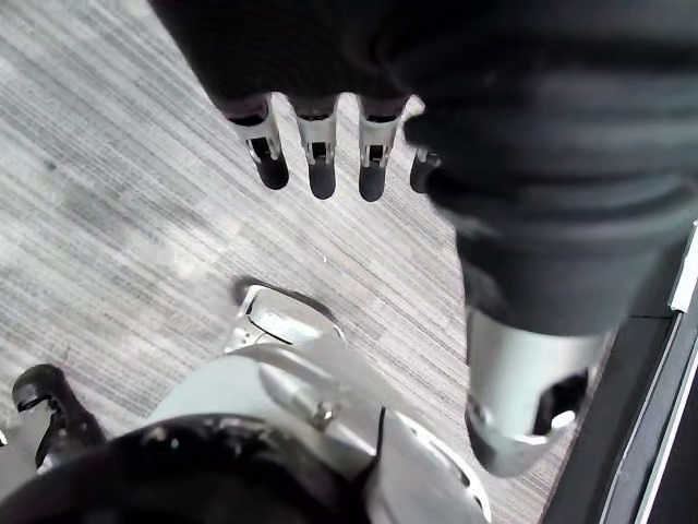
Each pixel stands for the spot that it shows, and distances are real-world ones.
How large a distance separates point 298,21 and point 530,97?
47 millimetres

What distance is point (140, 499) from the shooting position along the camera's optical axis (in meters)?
0.093

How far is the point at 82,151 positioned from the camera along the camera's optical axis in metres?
0.494

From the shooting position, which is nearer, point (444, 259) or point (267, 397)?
point (267, 397)

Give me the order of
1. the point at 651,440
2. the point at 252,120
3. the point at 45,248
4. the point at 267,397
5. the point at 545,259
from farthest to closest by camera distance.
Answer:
the point at 651,440
the point at 45,248
the point at 267,397
the point at 252,120
the point at 545,259

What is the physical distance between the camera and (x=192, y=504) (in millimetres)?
93

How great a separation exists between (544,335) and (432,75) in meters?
0.058

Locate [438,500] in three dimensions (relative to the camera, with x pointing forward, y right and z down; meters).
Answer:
(0.125, 0.030, 0.086)

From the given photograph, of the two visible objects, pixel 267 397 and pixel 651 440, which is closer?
pixel 267 397

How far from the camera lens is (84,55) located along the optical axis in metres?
0.504

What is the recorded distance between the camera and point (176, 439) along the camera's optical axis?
11.1 centimetres

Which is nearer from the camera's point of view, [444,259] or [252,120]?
[252,120]

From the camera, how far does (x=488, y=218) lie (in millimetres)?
64

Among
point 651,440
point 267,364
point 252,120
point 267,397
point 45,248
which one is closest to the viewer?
point 252,120

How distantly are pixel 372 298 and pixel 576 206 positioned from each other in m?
0.586

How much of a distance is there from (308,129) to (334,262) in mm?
483

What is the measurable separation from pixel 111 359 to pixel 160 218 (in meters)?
0.222

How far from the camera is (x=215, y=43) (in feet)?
0.245

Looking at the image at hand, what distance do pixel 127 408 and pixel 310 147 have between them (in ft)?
1.730

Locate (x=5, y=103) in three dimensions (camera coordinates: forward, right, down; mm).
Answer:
(466, -509, -243)

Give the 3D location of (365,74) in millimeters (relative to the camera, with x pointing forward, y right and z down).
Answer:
(77, 2, -46)

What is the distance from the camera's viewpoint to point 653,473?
679 mm

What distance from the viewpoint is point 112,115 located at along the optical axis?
51.1cm
